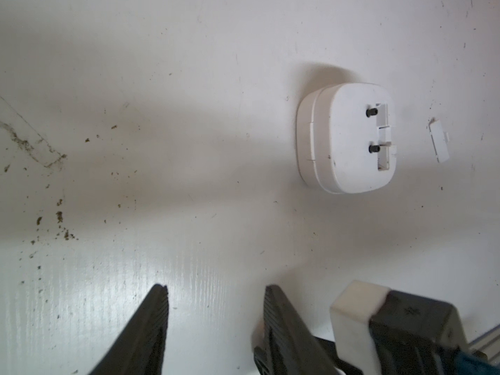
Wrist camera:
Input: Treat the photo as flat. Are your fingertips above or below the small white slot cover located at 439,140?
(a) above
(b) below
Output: (b) below
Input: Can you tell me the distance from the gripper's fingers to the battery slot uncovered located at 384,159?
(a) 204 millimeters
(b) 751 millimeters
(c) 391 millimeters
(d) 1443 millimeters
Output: (a) 204 millimeters
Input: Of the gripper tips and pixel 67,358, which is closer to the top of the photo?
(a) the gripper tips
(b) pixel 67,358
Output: (a) the gripper tips
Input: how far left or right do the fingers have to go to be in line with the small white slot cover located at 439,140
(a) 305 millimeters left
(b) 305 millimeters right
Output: (b) 305 millimeters right
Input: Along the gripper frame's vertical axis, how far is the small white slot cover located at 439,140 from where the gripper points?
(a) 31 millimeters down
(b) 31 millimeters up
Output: (a) 31 millimeters down
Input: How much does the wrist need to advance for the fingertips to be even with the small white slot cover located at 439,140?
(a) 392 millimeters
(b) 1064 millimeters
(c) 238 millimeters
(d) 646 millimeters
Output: (c) 238 millimeters
